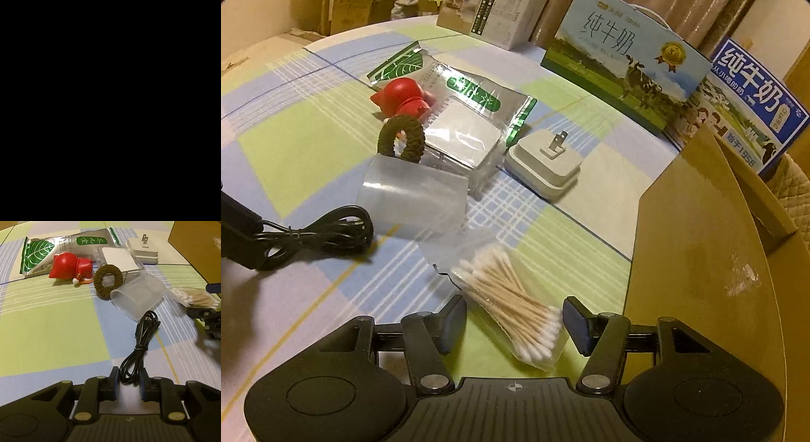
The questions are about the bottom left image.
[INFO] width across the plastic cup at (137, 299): 2 inches
